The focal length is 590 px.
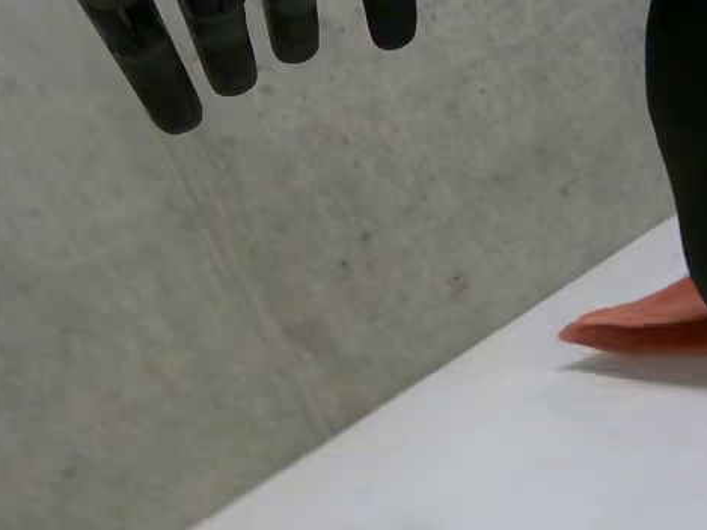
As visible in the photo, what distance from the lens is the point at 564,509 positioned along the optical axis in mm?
289

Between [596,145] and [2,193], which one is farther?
[596,145]

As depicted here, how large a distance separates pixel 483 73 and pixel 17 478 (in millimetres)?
637

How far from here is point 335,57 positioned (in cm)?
65.4

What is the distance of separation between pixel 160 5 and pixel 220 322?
32.1 centimetres

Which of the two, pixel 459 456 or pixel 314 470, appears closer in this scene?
pixel 459 456

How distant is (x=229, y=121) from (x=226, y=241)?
0.405ft

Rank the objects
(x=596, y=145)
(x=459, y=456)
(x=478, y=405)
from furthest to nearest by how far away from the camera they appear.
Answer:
(x=596, y=145) > (x=478, y=405) > (x=459, y=456)

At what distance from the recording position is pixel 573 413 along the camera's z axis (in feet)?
1.253

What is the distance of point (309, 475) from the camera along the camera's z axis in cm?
53.5

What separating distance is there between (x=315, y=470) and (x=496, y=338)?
25.1 centimetres

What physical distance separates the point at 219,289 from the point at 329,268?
0.114 meters

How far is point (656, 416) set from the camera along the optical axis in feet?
1.070

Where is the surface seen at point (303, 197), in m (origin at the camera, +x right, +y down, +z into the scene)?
(-0.051, -0.070, 0.626)

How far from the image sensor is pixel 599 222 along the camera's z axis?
0.752 metres

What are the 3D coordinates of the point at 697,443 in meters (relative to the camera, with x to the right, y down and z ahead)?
(0.173, 0.090, 0.283)

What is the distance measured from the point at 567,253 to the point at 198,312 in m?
0.448

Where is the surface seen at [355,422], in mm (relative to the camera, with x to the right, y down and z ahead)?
(2, 164, 618)

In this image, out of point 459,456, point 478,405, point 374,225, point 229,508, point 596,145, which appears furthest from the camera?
point 596,145

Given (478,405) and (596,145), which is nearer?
(478,405)

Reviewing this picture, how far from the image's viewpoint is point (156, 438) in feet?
1.829

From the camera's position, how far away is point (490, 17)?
72.8cm

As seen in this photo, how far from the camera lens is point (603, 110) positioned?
0.775 m
